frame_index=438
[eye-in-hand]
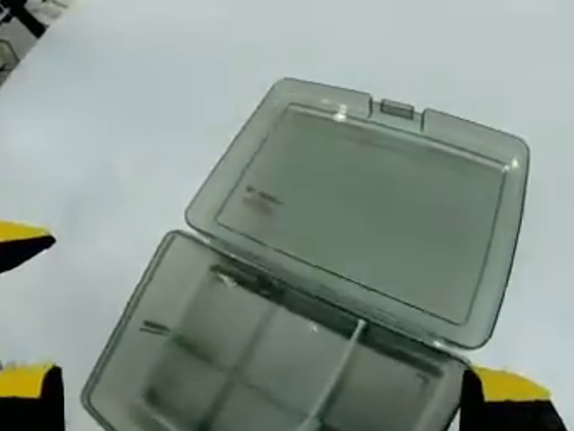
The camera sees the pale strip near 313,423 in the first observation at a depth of 16.3 centimetres.
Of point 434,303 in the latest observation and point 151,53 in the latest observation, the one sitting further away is point 151,53 in the latest observation.
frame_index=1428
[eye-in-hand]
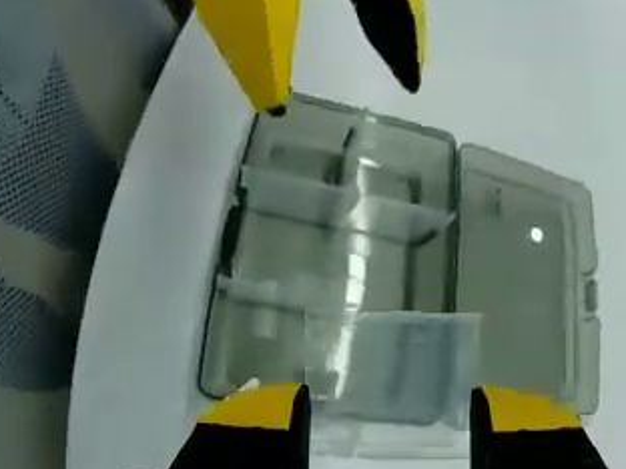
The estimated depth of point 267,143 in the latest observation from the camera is 26.5 centimetres.
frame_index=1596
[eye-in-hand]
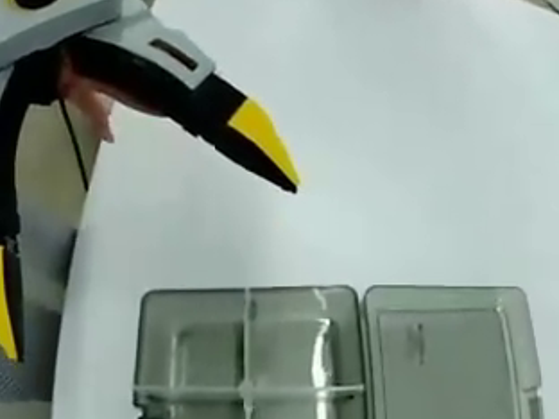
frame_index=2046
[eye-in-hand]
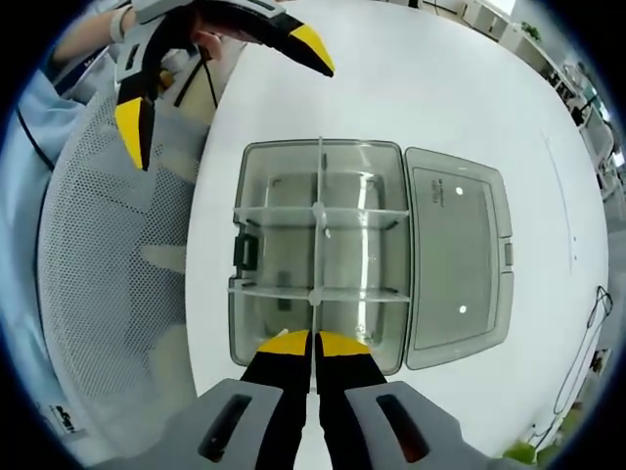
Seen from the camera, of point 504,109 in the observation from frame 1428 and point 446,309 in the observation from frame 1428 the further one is point 504,109 in the observation from frame 1428.
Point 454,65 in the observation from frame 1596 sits 39.5 centimetres from the camera.
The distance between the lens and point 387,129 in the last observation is 18.0 centimetres.
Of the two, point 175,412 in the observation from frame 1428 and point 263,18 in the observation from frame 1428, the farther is point 175,412 in the observation from frame 1428.
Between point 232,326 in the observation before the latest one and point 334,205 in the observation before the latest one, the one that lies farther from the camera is point 334,205 in the observation before the latest one.
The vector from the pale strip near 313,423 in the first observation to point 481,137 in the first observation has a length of 17.7 centimetres.
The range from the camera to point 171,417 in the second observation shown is 20.9 centimetres.
